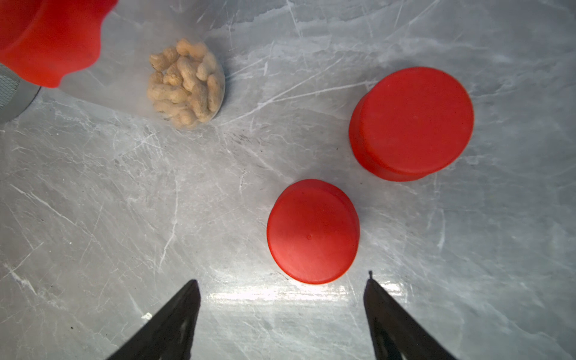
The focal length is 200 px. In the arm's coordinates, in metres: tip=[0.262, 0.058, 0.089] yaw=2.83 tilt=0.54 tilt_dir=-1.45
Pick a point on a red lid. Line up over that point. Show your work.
Red lid: pixel (313, 231)
Going straight down, the gripper lands at: (299, 254)
Error right in the picture: about 0.009 m
Error up in the picture: about 0.015 m
Picture right, in the arm's axes = (cos(yaw), sin(yaw)) = (cos(2.83), sin(2.83)) = (-0.952, 0.307)
Picture up, in the arm's axes = (-sin(yaw), cos(yaw)) = (-0.307, -0.952)
Move = error right * picture right + error up * picture up = 0.009 * (-0.952, 0.307) + 0.015 * (-0.307, -0.952) = (-0.013, -0.012) m
New position = tip + move = (0.262, 0.058) + (-0.013, -0.012) = (0.249, 0.046) m
Length of the move = sqrt((-0.013)^2 + (-0.012)^2) = 0.018 m
Already lined up (within 0.02 m)? 0.018 < 0.02, so yes
